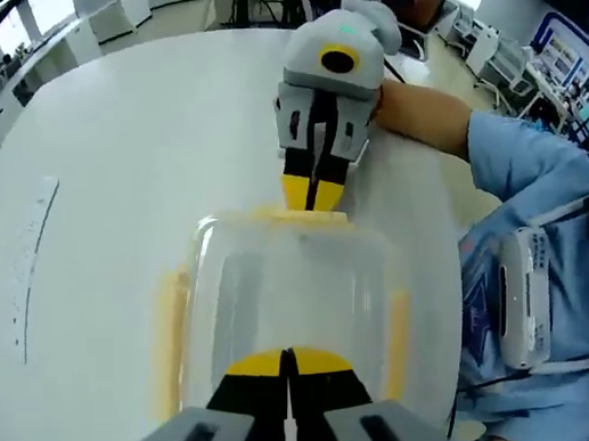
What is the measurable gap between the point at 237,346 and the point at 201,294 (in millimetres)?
58

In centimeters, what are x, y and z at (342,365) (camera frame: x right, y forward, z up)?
(1.9, 7.9, -5.5)

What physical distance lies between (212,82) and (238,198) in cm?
22.9

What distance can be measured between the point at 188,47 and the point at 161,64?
0.078 m

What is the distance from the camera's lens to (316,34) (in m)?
0.122

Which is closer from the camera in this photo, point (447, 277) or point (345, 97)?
point (345, 97)

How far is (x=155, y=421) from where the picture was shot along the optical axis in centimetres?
14.2

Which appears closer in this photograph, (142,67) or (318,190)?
(318,190)

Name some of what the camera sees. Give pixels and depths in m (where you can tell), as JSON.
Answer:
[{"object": "box", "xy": [295, 304], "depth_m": 0.204}, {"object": "clear lid", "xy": [301, 283]}, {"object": "white table", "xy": [119, 192], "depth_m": 0.238}]

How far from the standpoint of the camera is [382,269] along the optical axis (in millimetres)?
222

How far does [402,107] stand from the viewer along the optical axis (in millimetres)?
268

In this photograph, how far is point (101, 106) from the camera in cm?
30.9

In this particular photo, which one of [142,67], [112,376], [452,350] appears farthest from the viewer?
[142,67]

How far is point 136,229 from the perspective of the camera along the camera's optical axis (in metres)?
0.221

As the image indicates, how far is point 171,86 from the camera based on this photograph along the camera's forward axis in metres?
0.323

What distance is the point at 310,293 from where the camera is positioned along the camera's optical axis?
209 millimetres

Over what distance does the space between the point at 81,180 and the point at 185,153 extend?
17.7cm

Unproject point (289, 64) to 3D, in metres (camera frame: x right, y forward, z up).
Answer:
(-0.002, 0.152, 0.117)
